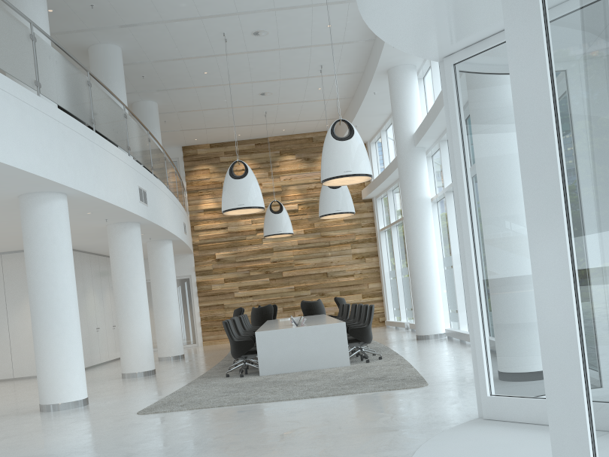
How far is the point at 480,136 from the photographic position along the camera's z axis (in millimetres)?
5621

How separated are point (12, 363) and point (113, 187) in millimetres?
7150

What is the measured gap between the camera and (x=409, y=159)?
49.3 ft

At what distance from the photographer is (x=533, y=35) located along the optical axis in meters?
2.78

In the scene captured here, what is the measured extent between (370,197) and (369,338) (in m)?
11.4

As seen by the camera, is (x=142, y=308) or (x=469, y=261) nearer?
(x=469, y=261)

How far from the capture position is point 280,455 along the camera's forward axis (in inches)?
199

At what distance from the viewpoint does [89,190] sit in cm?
1021

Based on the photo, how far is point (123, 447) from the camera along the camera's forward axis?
6.07 metres

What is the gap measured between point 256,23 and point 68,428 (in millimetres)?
8927

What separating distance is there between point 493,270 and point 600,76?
10.2 ft

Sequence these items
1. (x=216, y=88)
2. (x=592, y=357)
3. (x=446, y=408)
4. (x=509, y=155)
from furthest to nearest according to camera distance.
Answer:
(x=216, y=88) > (x=446, y=408) > (x=509, y=155) > (x=592, y=357)

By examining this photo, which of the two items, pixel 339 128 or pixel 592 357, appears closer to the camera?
pixel 592 357

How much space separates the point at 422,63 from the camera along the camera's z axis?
1532 centimetres

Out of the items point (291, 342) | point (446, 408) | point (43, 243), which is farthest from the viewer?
point (291, 342)

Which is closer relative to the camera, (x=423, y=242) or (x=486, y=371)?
(x=486, y=371)

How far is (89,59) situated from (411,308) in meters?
11.0

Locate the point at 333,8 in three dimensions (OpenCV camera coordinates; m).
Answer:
(0.56, -4.22, 13.31)

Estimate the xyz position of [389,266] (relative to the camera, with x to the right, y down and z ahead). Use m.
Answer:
(2.78, 1.24, 21.88)

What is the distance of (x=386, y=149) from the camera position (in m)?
20.8

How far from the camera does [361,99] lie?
708 inches

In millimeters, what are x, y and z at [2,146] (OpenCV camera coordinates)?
(-3450, -927, 7790)

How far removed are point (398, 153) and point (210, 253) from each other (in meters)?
9.19
